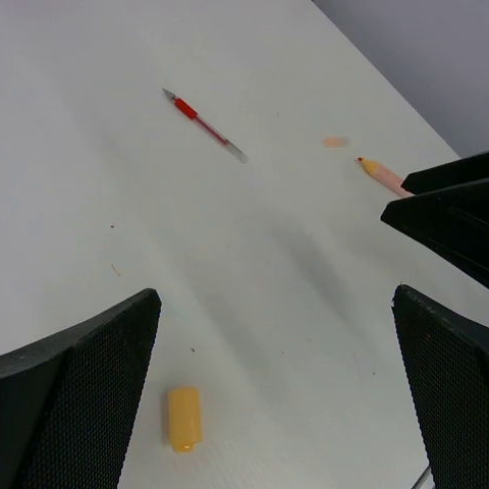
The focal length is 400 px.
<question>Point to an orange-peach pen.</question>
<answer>[382, 174]</answer>
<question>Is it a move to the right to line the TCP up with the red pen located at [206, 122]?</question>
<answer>No</answer>
